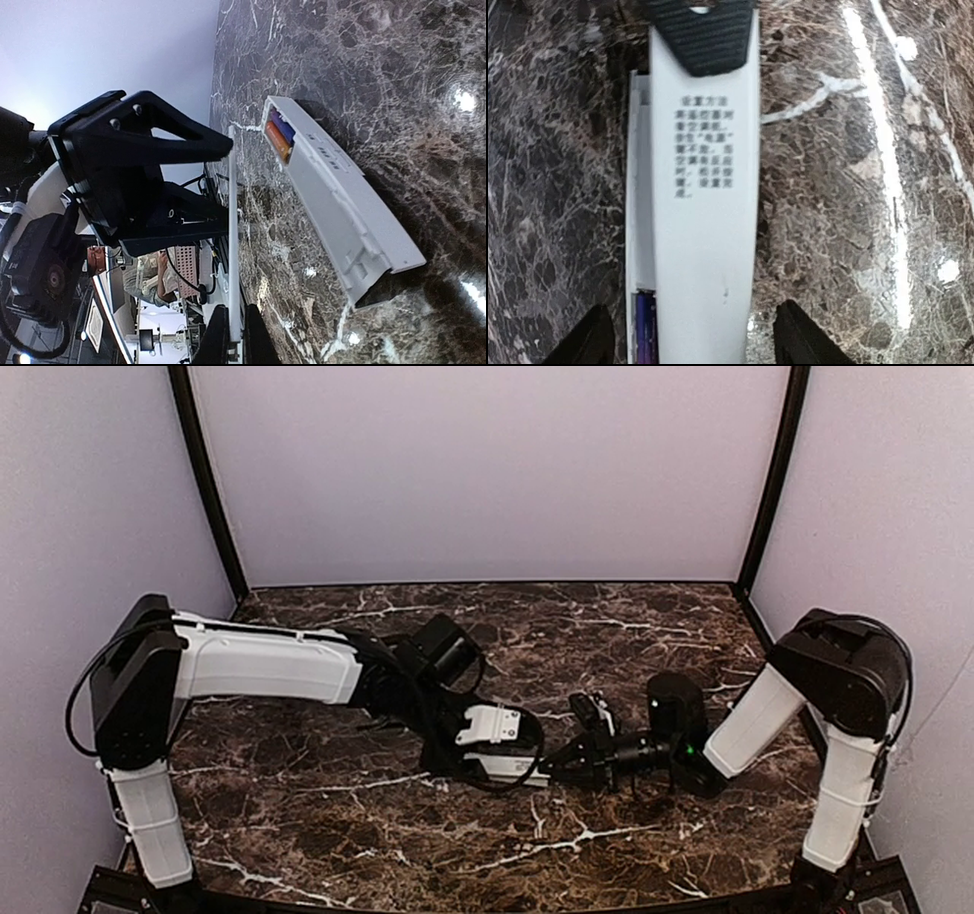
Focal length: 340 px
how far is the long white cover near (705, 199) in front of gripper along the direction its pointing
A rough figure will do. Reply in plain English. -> Ignoring sideways offset, the long white cover near (705, 199) is ahead of the fingertips along the gripper's pointing direction by 1 cm.
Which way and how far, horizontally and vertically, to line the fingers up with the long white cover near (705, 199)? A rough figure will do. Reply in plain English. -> The horizontal and vertical correction to target the long white cover near (705, 199) is 0 cm to the right and 4 cm up.
